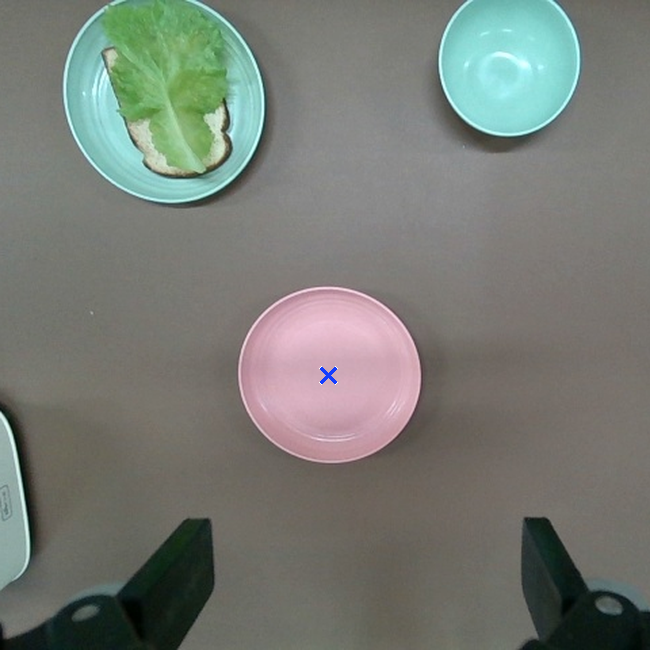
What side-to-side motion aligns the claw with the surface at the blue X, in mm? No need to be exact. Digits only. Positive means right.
-74
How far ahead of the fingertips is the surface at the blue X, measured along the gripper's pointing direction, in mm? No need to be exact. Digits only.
427
